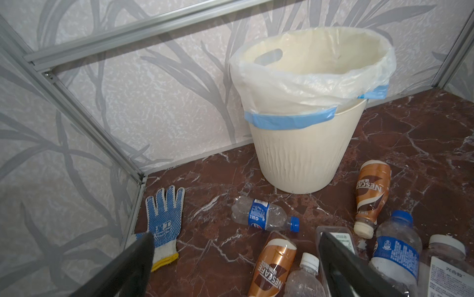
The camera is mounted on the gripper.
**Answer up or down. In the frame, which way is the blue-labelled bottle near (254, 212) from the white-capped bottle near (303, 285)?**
Up.

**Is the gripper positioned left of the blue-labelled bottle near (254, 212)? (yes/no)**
Yes.

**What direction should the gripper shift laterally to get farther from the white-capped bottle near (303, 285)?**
Left.

